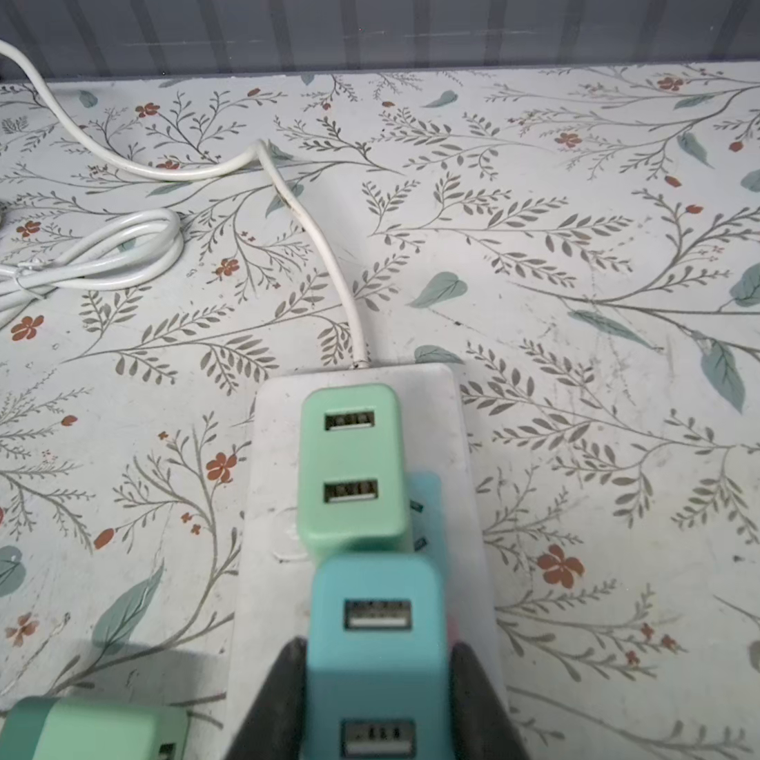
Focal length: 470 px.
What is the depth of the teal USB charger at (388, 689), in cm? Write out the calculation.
Actual size ≈ 2.5 cm
Opposite edges: (306, 689), (449, 689)
Apparent size = 449 - 306 = 143 px
Depth = focal length * actual size / apparent size = 470 * 2.5 / 143 = 8.2 cm
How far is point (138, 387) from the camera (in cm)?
22.2
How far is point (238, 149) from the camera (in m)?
0.312
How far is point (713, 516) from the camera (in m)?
0.173
